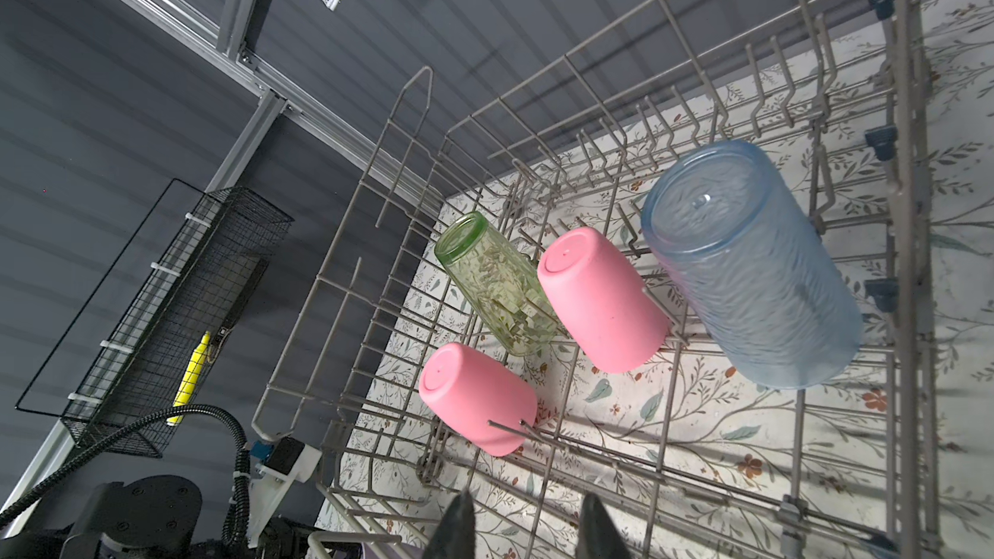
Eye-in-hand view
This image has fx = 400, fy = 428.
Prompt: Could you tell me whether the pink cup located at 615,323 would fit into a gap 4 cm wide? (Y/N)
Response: N.

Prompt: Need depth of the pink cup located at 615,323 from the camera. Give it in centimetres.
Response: The camera is 31.2 cm from the pink cup located at 615,323.

